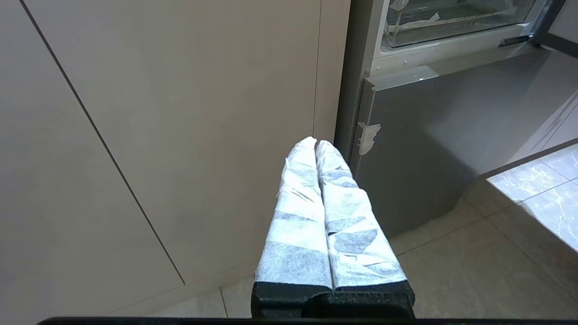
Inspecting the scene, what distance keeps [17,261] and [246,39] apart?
65.4 centimetres

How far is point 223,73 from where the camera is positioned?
21.33 inches

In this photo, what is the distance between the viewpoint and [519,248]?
1.232 meters

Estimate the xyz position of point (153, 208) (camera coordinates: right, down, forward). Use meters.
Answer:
(-0.316, 0.099, 0.681)

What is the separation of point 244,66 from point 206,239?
0.518 meters

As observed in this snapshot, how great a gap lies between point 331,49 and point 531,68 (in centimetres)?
63.1

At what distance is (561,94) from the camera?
1190mm

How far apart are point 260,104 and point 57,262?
0.578 metres

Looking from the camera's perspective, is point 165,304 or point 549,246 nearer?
point 165,304

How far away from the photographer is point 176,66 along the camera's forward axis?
1.630 ft

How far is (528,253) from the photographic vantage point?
1216mm

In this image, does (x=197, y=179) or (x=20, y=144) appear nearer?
(x=20, y=144)

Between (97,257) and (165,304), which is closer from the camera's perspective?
(97,257)

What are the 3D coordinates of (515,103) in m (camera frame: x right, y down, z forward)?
(0.710, -0.198, 0.913)

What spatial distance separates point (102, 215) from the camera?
629mm

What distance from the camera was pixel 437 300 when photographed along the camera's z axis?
1076 millimetres

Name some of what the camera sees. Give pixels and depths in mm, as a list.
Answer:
- beige cabinet (158, 136): 566 mm

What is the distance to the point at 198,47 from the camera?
49.3cm
